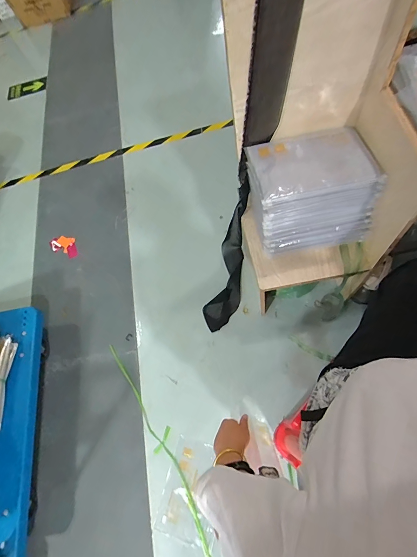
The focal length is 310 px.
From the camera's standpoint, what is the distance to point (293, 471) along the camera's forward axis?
977mm

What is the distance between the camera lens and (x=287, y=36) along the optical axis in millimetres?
563

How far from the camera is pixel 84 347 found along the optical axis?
126.5 cm

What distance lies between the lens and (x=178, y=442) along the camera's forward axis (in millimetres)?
1101

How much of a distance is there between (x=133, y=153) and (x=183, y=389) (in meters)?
1.17

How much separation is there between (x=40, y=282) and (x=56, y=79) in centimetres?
130.8

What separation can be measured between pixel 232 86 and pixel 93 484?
1324mm

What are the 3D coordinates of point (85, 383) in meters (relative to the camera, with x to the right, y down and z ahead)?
(-0.491, 0.418, 1.226)

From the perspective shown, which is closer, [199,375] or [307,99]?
[307,99]

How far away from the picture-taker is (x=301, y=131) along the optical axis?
789 millimetres

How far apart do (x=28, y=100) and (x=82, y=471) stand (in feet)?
6.60

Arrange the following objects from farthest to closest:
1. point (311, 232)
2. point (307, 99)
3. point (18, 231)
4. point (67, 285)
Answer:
point (18, 231) → point (67, 285) → point (311, 232) → point (307, 99)

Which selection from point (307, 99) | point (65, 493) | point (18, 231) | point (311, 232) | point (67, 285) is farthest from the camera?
point (18, 231)

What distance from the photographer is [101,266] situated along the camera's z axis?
149.5cm

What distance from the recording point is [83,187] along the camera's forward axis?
1.59m

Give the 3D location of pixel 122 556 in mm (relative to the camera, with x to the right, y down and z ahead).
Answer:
(-281, 913, 1008)

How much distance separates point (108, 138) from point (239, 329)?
127.5 centimetres

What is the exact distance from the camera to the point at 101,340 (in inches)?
49.49

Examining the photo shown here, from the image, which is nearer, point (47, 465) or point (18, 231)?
point (47, 465)

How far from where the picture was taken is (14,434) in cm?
104.9

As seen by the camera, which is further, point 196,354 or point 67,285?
point 67,285

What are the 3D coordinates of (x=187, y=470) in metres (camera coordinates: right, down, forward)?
(-0.073, 0.658, 1.052)

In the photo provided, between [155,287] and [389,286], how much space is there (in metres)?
0.89
